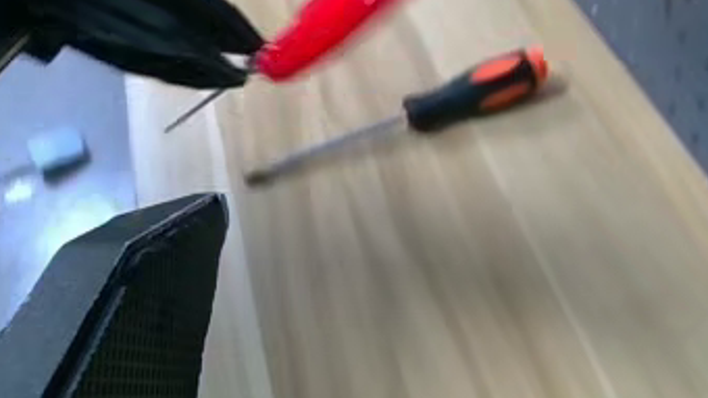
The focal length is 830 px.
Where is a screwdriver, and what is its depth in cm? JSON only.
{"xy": [500, 82], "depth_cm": 46.5}
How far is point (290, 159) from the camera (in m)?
0.466
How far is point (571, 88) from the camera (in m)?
0.480
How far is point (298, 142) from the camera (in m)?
0.474
